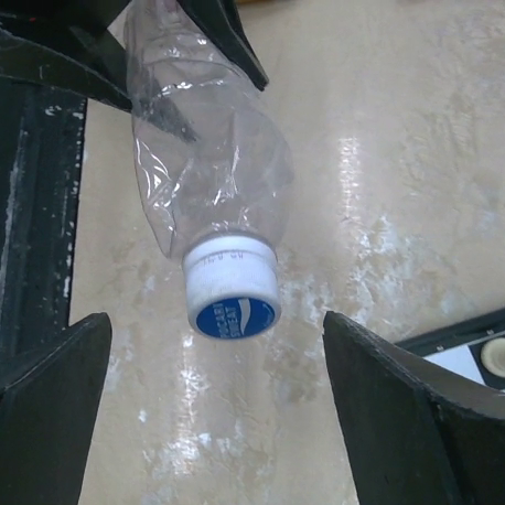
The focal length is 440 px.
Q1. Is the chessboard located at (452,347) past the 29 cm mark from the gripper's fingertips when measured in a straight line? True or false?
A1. False

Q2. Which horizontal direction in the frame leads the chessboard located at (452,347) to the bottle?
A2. Left

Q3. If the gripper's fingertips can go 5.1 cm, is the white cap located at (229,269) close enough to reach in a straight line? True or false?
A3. True

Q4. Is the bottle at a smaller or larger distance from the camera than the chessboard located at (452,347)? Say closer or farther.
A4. Closer

